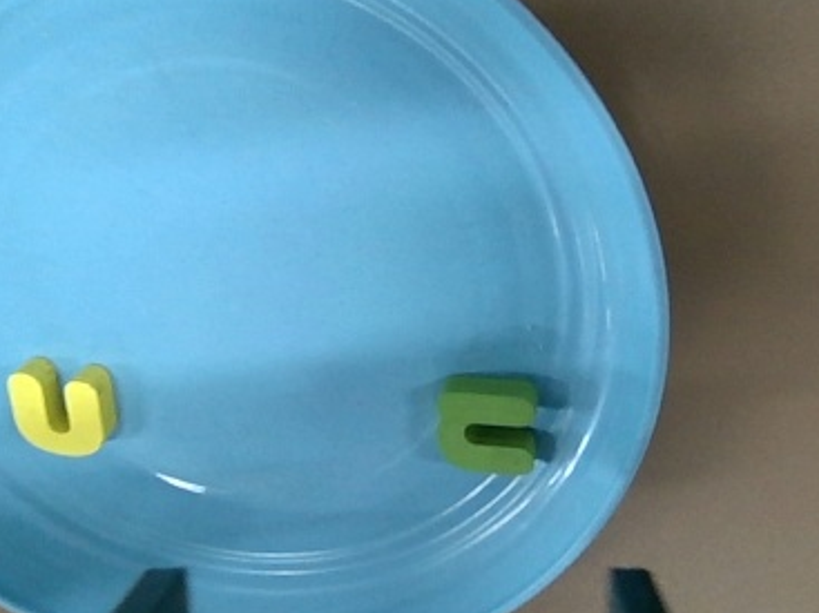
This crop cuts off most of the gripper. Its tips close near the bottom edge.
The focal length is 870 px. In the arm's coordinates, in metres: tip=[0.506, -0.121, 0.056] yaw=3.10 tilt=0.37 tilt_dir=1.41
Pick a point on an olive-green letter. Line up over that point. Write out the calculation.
Olive-green letter: at (492, 422)
Going straight down, the gripper lands at: (419, 429)
Offset right in the image: about 0.018 m
Offset up in the image: about 0.007 m
Image right, in the arm's axes = (cos(yaw), sin(yaw)) = (cos(3.10), sin(3.10)) = (-0.999, 0.042)
Image up, in the arm's axes = (-sin(yaw), cos(yaw)) = (-0.042, -0.999)
Move = offset right * image right + offset up * image up = 0.018 * (-0.999, 0.042) + 0.007 * (-0.042, -0.999) = (-0.018, -0.006) m
Target = tip + move = (0.506, -0.121) + (-0.018, -0.006) = (0.488, -0.127) m
Distance to move = sqrt((-0.018)^2 + (-0.006)^2) = 0.019 m
Lined up before the move (within 0.02 m)? 0.019 < 0.02, so yes
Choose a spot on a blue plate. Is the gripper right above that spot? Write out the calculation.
Blue plate: at (226, 174)
Going straight down, the gripper lands at: (419, 429)
Offset right in the image: about -0.041 m
Offset up in the image: about 0.064 m
Image right, in the arm's axes = (cos(yaw), sin(yaw)) = (cos(3.10), sin(3.10)) = (-0.999, 0.042)
Image up, in the arm's axes = (-sin(yaw), cos(yaw)) = (-0.042, -0.999)
Move = offset right * image right + offset up * image up = -0.041 * (-0.999, 0.042) + 0.064 * (-0.042, -0.999) = (0.038, -0.066) m
Target = tip + move = (0.506, -0.121) + (0.038, -0.066) = (0.544, -0.187) m
Distance to move = sqrt(0.038^2 + (-0.066)^2) = 0.076 m
Lined up (within 0.02 m)? 0.076 >= 0.02, so no
